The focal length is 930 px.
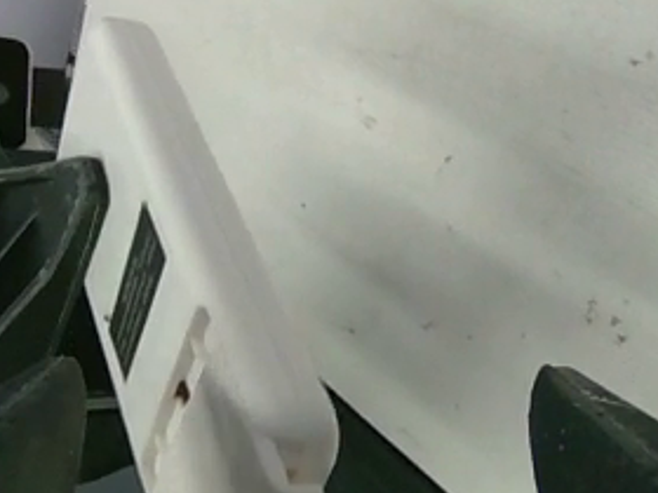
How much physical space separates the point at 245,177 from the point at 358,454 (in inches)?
6.67

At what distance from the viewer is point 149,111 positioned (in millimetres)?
196

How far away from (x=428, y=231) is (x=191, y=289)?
28.0 cm

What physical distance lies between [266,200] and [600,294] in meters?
0.21

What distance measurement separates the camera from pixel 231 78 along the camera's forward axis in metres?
0.54

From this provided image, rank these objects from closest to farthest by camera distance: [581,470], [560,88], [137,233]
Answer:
[581,470]
[137,233]
[560,88]

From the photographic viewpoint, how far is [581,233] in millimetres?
379

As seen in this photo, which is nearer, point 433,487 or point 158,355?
point 158,355

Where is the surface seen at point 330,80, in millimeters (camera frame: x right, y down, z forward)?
(1, -85, 480)

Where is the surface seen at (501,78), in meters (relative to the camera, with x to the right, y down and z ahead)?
(0.075, -0.073, 0.403)

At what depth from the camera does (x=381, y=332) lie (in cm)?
46.4

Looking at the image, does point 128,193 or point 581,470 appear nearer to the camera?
point 581,470

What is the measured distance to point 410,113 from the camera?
0.44 metres

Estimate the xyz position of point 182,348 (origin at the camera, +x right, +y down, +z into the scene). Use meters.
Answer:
(-0.027, 0.019, 0.170)

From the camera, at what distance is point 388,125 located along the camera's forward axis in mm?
452

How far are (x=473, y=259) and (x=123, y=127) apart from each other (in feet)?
0.82

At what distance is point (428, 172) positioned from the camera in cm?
43.6

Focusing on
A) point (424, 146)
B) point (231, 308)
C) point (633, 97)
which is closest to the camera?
point (231, 308)

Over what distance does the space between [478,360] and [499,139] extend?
100mm

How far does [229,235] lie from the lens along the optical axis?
17.8cm

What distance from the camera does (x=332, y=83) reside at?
478 mm

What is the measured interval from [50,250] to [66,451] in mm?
94

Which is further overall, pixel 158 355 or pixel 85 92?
pixel 85 92
